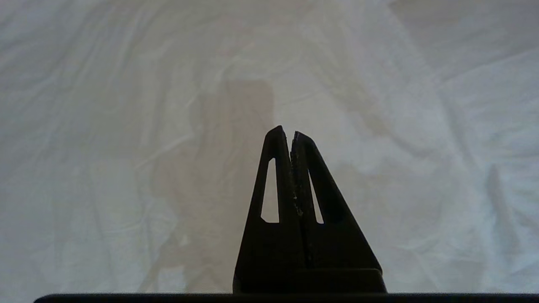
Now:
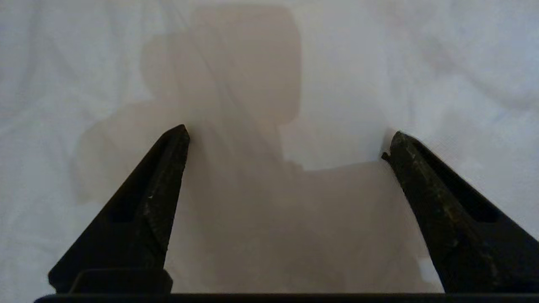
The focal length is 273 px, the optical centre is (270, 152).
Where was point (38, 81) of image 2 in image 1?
[161, 136]
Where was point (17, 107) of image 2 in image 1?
[149, 150]
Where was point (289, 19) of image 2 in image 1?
[295, 109]
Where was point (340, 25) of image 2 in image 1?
[322, 112]
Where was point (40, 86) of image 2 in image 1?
[162, 138]
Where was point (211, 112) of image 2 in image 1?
[254, 155]
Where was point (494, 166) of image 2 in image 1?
[407, 188]
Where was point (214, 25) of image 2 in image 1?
[257, 112]
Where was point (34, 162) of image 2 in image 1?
[159, 178]
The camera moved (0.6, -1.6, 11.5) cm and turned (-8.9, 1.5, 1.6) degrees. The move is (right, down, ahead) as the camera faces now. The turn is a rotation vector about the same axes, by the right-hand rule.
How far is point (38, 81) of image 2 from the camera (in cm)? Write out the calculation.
In image 1: (161, 136)
Lens distortion: small
With the camera's turn undone = (161, 136) rotated by (8.9, -1.5, -1.6) degrees = (149, 96)
Disparity in x = 149 − 38 = 111 px
Pixels from centre = 149 − 270 = -121 px
Depth = (focal length × move right − pixels from centre × move ahead) / disparity = (273 × 0.6 − (-121) × 11.5) / 111 = (163.8 − (-1391.5)) / 111 = 1555.3 / 111 = 14.0 cm
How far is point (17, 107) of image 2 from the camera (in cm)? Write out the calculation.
In image 1: (149, 150)
Lens distortion: small
With the camera's turn undone = (149, 150) rotated by (8.9, -1.5, -1.6) degrees = (138, 111)
Disparity in x = 138 − 17 = 121 px
Pixels from centre = 138 − 270 = -132 px
Depth = (focal length × move right − pixels from centre × move ahead) / disparity = (273 × 0.6 − (-132) × 11.5) / 121 = (163.8 − (-1518)) / 121 = 1681.8 / 121 = 13.9 cm
